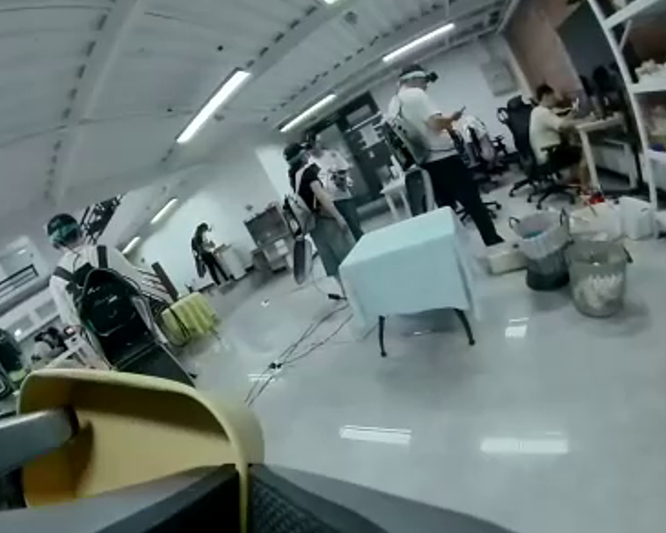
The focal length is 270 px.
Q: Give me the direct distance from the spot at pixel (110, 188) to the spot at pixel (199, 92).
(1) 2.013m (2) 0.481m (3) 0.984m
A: 1
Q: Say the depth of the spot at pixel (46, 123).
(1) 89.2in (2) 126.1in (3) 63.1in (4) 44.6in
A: 3
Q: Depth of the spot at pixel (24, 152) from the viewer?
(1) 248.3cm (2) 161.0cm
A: 2
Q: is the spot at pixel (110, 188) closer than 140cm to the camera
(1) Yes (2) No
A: 2
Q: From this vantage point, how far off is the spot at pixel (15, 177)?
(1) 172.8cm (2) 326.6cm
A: 1
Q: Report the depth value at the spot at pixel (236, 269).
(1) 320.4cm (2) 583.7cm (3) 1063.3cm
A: 2
